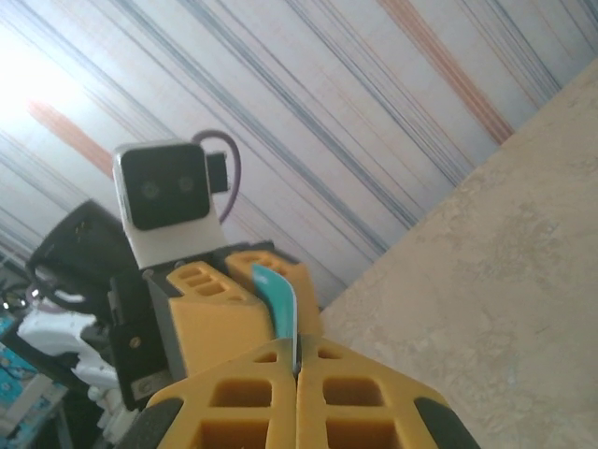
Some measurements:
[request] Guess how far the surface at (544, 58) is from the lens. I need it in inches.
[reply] Close to 24in.
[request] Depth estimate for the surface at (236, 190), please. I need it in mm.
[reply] Its depth is about 669mm.
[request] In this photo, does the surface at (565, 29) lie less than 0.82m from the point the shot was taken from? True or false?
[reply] True.
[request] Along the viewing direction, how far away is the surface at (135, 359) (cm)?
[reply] The depth is 18cm.
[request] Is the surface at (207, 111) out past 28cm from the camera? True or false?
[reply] True.
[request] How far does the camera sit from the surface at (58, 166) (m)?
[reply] Roughly 0.64m.
